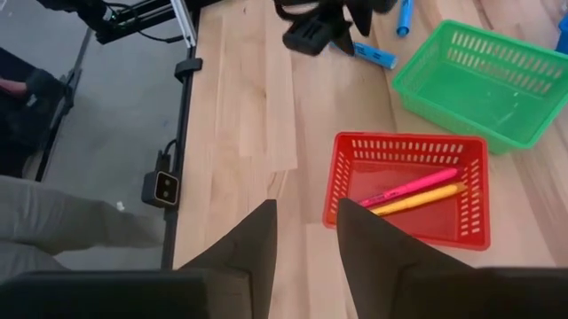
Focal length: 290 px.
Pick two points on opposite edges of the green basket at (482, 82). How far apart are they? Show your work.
Physical span: about 15.1 cm
Edges: (420, 48), (554, 116)
Span in pixels = sqrt((554 - 420)^2 + (116 - 48)^2) = 150 px
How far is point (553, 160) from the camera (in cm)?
30.6
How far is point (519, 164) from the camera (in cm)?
31.5
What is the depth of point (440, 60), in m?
0.385
